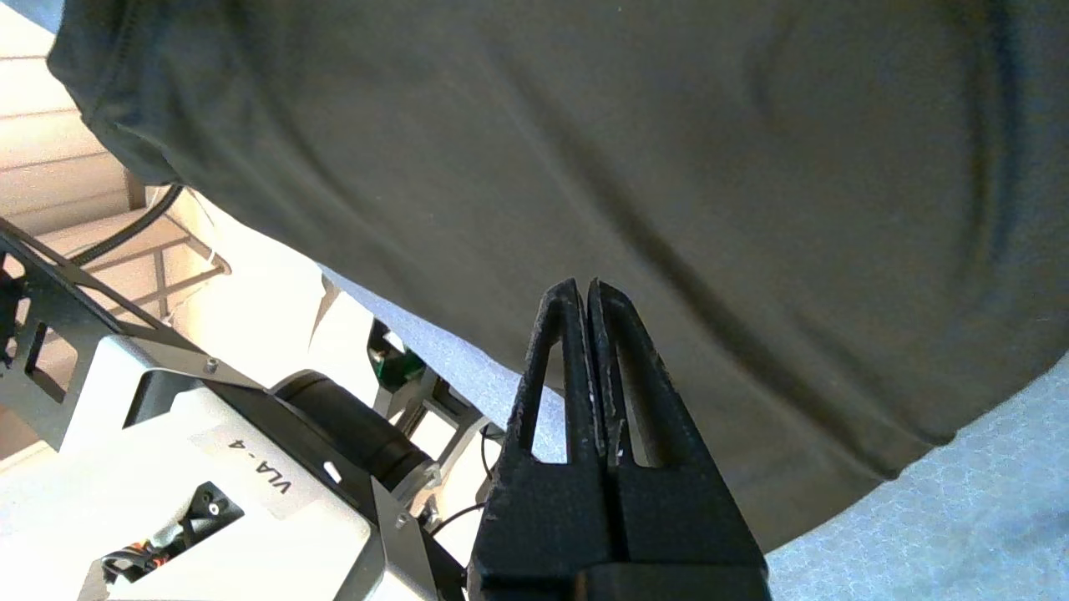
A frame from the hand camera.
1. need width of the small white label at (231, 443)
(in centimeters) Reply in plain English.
The small white label at (231, 443) is roughly 4.3 cm across.
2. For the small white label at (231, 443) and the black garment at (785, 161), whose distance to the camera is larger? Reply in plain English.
As for the small white label at (231, 443) and the black garment at (785, 161), the farther away is the small white label.
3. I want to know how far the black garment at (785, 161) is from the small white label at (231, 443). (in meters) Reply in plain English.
A straight line from the black garment at (785, 161) to the small white label at (231, 443) would be 0.450 m long.
